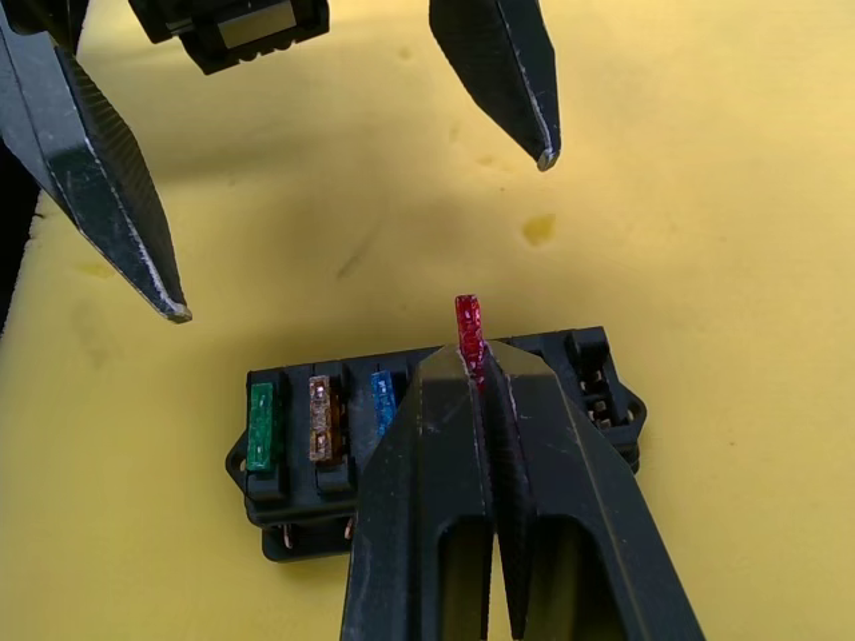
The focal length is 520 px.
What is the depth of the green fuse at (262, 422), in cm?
12.4
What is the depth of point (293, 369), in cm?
13.1
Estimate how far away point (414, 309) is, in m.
0.167
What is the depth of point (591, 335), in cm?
12.8
